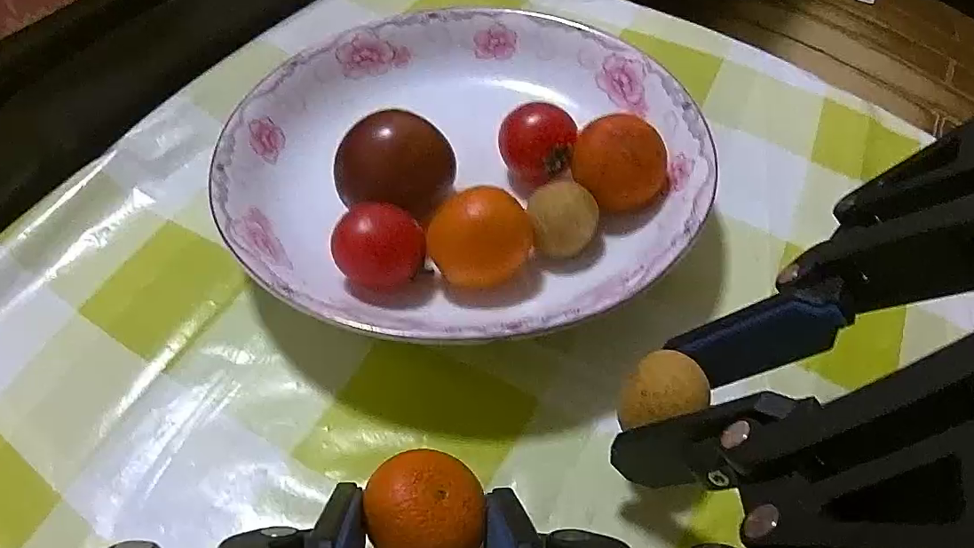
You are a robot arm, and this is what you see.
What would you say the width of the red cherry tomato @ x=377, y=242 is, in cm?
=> ~2.9 cm
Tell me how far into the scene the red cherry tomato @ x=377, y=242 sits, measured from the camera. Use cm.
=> ~20.0 cm
